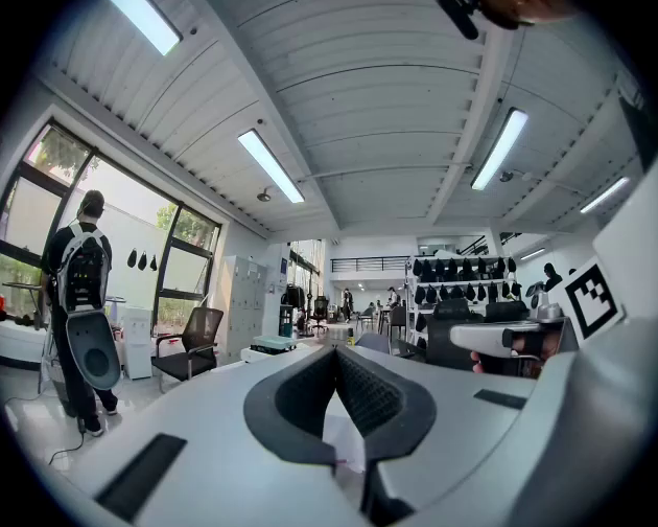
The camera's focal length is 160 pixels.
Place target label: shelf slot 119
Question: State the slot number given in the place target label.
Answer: Slot 119

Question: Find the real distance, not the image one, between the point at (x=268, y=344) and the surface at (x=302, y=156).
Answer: approx 1.86 metres

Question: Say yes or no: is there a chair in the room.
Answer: Yes, there is.

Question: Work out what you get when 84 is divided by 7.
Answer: 84 divided by 7 is 12.

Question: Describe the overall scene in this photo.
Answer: A wide fisheye view shows a bright indoor workspace with a white ceiling and long light fixtures. A dark gripper is in the foreground, with a person in dark clothes near large windows on the left. Chairs and racks of dark items fill the background.

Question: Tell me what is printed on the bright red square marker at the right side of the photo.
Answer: The marker at the right isn't red; it is white with a black blocky pattern.

